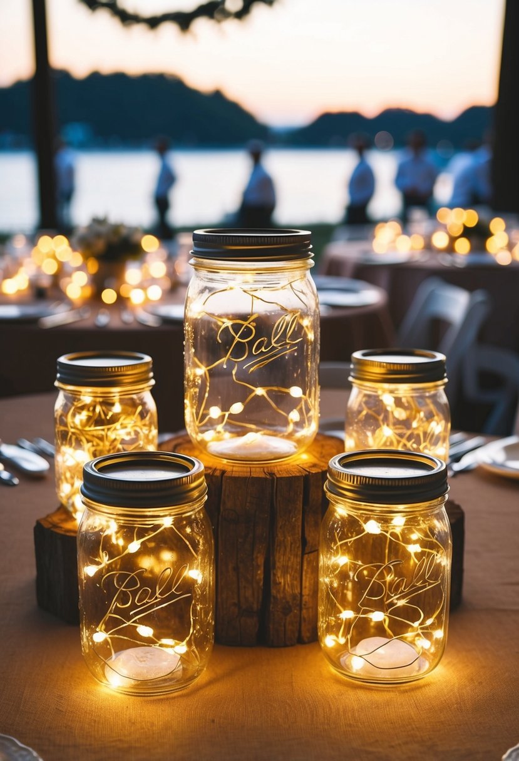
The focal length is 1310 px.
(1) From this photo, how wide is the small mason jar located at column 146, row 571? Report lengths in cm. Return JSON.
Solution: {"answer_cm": 9.5}
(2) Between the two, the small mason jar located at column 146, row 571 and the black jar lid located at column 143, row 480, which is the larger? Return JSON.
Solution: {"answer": "small mason jar"}
